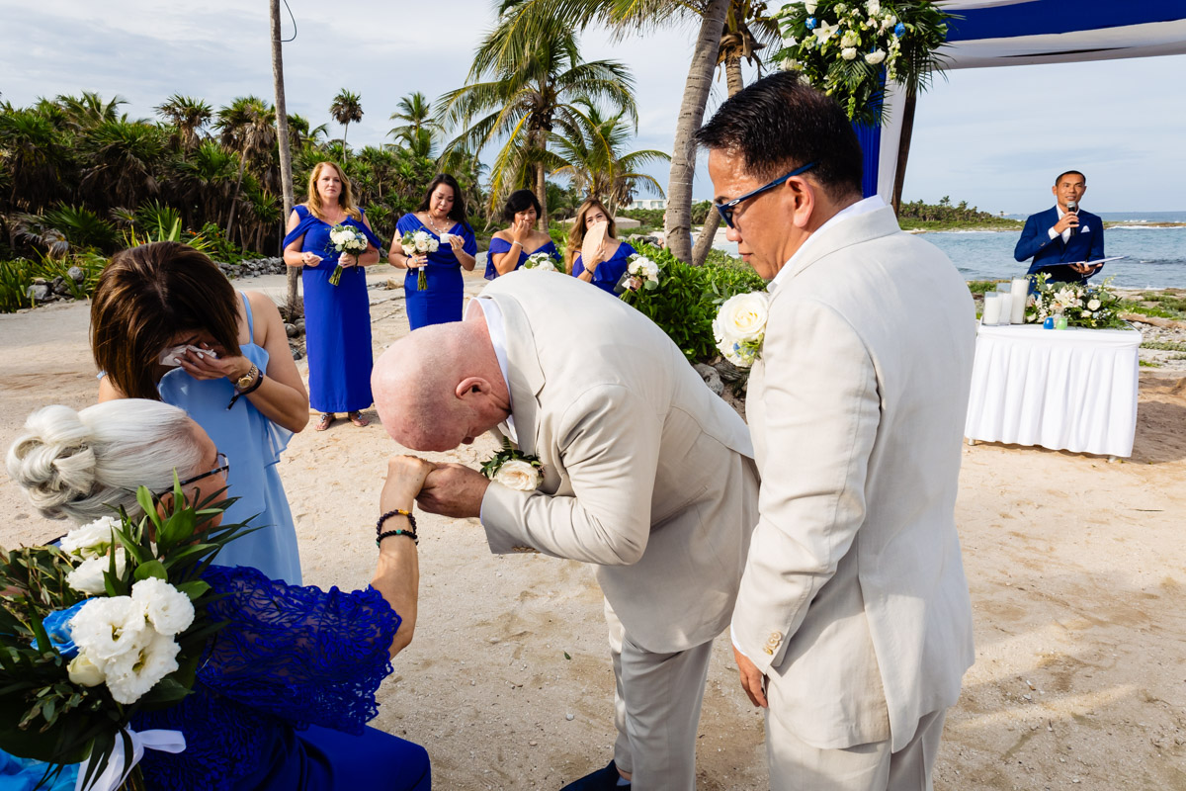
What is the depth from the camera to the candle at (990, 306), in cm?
668.8
